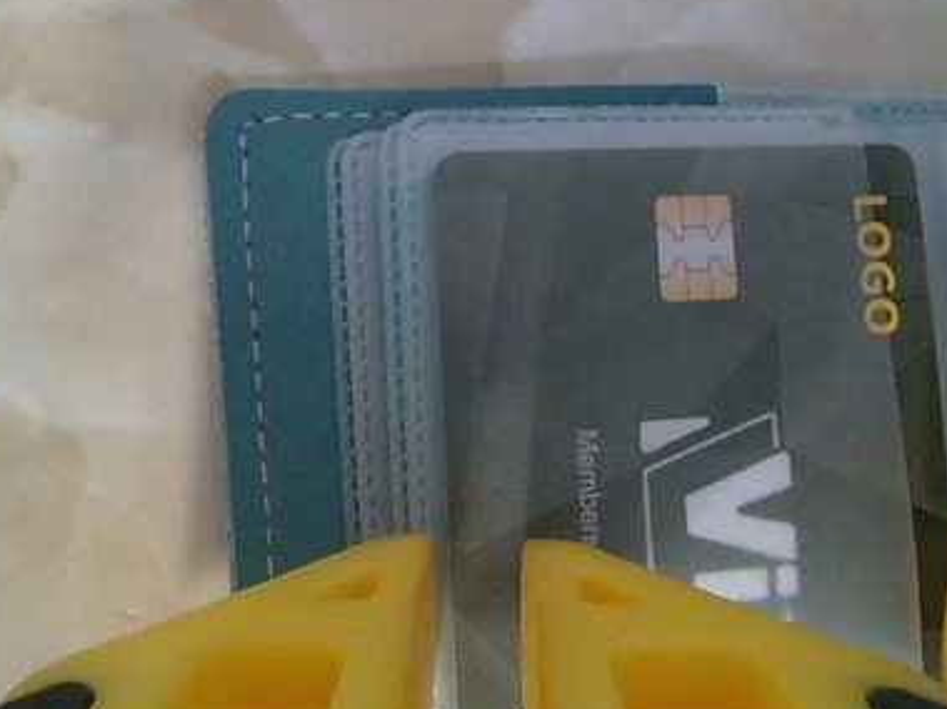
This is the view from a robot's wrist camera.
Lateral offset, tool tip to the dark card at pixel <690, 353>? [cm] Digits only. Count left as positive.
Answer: -2.3
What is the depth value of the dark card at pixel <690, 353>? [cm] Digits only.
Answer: 10.7
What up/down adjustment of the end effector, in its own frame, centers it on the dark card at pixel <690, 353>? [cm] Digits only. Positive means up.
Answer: 1.3
